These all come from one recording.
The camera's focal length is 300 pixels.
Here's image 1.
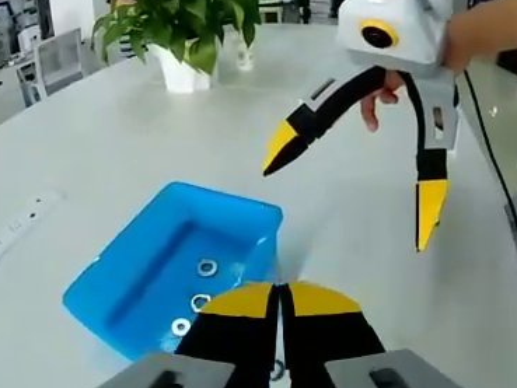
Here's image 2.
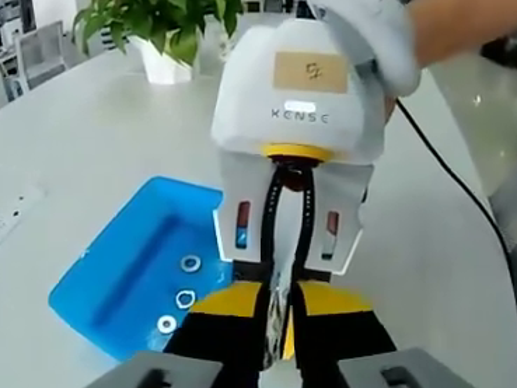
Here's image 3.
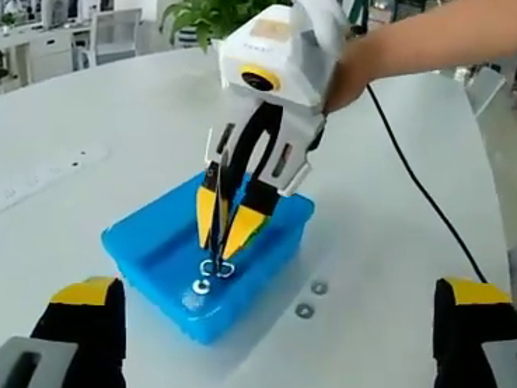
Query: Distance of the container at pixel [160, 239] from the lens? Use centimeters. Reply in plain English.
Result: Somewhere near 28.4 centimetres.
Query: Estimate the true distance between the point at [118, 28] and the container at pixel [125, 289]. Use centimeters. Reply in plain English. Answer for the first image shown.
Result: Just about 49.0 centimetres.
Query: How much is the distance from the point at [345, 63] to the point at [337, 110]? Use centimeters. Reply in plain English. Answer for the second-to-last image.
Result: Approximately 1.8 centimetres.
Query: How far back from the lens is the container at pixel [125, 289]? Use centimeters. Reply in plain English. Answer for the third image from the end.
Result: Somewhere near 24.3 centimetres.
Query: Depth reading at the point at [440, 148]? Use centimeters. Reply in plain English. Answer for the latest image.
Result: Around 53.5 centimetres.
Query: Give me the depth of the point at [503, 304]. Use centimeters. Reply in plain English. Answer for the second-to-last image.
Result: 19.4 centimetres from the camera.
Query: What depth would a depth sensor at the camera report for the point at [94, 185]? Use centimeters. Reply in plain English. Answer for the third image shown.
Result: Roughly 35.5 centimetres from the viewpoint.
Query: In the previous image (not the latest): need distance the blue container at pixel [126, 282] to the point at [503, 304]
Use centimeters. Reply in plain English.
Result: I get 35.1 centimetres.
